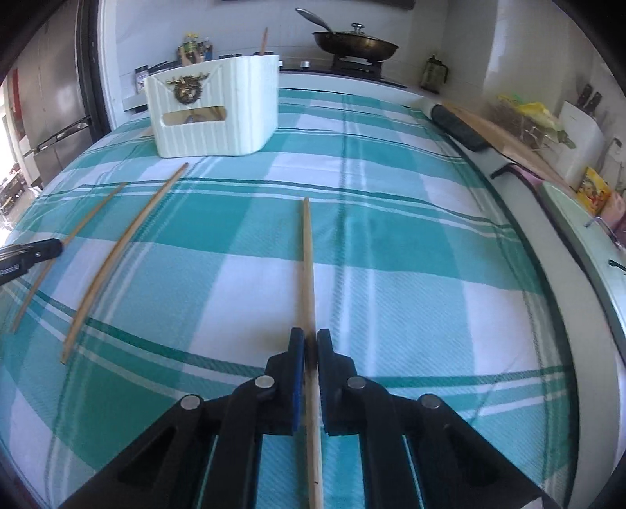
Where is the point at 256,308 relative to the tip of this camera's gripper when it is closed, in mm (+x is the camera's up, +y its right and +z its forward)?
(14, -33, 12)

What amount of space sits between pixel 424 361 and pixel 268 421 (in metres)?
0.103

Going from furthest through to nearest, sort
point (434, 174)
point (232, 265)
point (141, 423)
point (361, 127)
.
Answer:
point (361, 127), point (434, 174), point (232, 265), point (141, 423)

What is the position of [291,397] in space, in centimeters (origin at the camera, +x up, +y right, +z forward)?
(-4.1, -0.6, 7.1)

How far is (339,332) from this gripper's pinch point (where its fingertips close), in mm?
17

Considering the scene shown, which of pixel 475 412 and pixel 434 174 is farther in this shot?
pixel 434 174

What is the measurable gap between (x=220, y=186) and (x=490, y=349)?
0.274m

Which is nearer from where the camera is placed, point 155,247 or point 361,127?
point 155,247

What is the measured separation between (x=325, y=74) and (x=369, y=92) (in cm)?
14.1

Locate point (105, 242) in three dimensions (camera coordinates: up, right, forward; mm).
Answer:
(26, -192, 166)

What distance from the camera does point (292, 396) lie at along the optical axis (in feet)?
0.233

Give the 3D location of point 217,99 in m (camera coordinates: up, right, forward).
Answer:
(0.188, -0.101, 0.201)

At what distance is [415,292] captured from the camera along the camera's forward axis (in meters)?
0.156

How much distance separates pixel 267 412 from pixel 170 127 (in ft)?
1.053

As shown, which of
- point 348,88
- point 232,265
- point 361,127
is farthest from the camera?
point 348,88

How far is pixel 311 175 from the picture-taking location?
0.783ft

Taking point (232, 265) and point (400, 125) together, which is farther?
point (400, 125)

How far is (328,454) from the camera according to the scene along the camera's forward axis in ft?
0.302

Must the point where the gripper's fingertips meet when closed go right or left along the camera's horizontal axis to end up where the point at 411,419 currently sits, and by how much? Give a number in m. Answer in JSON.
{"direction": "right", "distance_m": 0.033}

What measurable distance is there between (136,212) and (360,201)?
0.736 feet

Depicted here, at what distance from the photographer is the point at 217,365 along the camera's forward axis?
117 millimetres

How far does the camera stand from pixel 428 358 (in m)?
0.126

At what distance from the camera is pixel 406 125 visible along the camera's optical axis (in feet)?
1.352

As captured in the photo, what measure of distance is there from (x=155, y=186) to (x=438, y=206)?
31.2 cm

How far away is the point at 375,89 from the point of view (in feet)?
1.674

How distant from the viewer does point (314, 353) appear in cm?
12.0

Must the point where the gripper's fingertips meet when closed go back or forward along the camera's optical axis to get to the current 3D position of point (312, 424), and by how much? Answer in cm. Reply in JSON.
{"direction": "back", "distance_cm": 2.9}
